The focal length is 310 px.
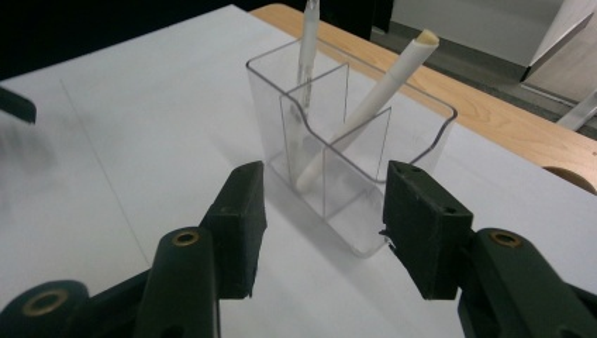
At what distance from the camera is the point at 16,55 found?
24.16 inches

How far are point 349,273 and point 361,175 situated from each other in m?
0.086

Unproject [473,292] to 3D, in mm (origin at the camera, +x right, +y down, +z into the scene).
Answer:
(39, 27, 67)

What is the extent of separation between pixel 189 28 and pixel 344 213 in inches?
17.08

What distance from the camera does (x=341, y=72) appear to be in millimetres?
210

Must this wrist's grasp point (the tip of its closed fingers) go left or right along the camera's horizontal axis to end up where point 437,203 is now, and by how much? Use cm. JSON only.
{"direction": "right", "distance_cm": 2.5}

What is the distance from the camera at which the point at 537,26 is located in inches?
48.94

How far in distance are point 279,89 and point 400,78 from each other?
0.071 metres

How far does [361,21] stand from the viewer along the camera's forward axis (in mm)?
1281

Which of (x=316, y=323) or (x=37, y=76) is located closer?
(x=316, y=323)

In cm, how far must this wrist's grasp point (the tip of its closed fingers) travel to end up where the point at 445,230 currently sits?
4.9

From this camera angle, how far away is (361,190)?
169mm

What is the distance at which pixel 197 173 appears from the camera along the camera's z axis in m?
0.281

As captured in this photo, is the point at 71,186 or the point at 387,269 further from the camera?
the point at 71,186

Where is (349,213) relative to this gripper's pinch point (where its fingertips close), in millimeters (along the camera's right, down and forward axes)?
(24, 22, 82)

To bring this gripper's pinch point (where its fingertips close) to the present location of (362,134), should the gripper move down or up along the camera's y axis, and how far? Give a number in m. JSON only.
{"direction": "up", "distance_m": 0.029}

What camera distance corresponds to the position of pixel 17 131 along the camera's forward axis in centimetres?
33.7

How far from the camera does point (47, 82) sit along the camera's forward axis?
15.83 inches

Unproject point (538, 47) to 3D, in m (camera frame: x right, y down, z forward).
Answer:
(1.008, -0.508, 1.273)

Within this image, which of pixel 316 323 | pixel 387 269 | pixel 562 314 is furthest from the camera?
pixel 387 269

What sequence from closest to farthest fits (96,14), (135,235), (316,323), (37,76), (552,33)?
(316,323) < (135,235) < (37,76) < (96,14) < (552,33)

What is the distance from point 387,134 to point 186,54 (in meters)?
0.341

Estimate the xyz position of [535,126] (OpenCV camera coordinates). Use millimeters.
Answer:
(254, -45, 324)

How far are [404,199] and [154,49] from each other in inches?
18.57

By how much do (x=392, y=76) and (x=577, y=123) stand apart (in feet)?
4.553

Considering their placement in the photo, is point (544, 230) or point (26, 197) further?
point (26, 197)

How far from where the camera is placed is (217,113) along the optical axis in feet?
1.114
